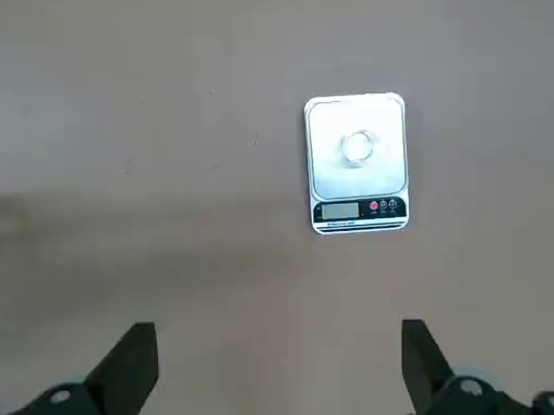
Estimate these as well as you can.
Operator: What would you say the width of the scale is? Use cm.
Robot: around 14.3 cm
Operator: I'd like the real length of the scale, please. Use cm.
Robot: around 20.0 cm
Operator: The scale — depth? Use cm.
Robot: around 60.1 cm
